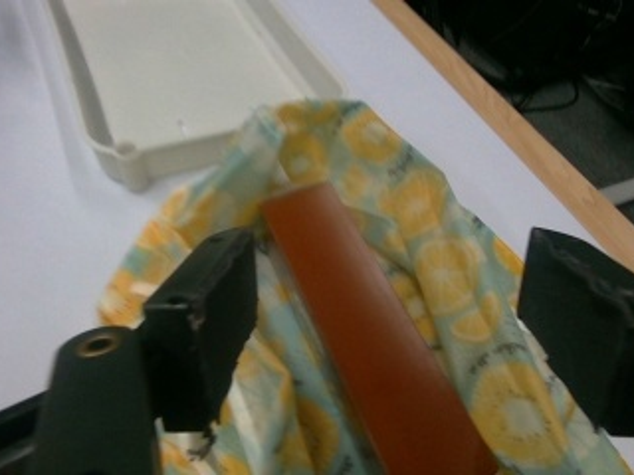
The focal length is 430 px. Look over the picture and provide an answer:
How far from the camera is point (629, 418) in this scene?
66mm

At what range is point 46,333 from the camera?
0.854 feet

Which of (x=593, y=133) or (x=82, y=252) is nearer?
(x=82, y=252)

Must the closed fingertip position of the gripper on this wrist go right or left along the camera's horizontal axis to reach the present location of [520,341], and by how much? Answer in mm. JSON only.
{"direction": "right", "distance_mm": 84}

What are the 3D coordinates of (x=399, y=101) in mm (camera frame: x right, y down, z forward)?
(85, -139, 435)

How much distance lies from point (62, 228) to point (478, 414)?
28.4 cm

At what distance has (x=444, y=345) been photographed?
236 mm

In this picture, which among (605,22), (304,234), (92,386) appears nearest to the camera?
(92,386)

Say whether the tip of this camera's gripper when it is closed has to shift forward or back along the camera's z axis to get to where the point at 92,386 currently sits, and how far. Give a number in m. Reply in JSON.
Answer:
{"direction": "back", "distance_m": 0.054}

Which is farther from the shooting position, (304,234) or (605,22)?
(605,22)

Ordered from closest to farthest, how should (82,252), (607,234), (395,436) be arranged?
(395,436) → (82,252) → (607,234)

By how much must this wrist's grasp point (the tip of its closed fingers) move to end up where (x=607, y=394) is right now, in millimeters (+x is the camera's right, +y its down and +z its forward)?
(30, 19, -45)

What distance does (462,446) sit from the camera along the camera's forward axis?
194mm

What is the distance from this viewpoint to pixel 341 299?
0.761 ft

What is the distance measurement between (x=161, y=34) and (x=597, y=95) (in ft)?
6.124

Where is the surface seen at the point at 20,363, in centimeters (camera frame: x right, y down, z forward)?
(-16.4, 7.0, 24.9)

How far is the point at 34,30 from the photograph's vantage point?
1.385ft

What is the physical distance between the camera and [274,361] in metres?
0.191

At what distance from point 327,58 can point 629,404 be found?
1.495 feet

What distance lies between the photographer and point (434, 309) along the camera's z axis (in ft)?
0.808

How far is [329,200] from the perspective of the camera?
0.880ft

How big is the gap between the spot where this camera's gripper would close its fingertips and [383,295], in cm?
12.7

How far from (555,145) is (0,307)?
5.369ft

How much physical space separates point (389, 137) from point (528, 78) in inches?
67.37

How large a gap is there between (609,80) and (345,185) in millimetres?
2050

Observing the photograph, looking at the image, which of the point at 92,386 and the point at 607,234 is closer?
the point at 92,386

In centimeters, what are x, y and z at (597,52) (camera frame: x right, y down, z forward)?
(114.3, -75.6, 166.9)
